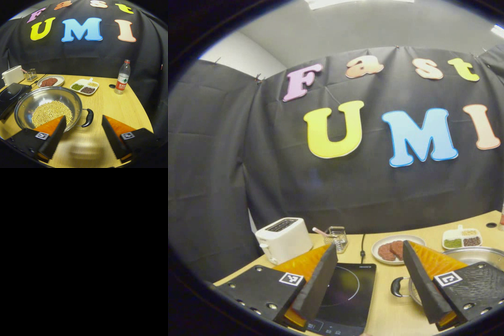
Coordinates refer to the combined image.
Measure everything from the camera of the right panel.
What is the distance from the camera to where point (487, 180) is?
50.1cm

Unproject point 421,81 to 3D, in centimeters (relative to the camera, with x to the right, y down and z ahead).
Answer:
(47.6, -61.9, 65.5)

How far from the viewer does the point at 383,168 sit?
0.711 metres

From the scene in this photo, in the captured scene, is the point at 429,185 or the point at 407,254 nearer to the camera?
the point at 407,254

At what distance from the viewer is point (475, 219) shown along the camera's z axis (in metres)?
0.462

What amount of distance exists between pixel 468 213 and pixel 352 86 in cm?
108.6

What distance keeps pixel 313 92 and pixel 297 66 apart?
475 mm

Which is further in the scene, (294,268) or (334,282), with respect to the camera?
(334,282)

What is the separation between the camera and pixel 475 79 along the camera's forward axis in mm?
505

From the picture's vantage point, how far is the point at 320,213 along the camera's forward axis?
31.42 inches

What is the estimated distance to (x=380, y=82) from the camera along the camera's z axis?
0.735 metres

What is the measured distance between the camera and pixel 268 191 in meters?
0.887

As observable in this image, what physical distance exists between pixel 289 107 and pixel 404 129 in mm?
744

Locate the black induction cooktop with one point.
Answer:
[345, 298]

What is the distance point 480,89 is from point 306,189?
1.367m

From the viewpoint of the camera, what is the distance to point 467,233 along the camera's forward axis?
0.375m

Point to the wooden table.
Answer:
[394,317]

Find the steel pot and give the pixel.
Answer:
[482, 257]

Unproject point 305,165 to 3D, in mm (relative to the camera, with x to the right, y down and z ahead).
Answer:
(-170, -19, 824)

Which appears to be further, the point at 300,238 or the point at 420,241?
the point at 300,238
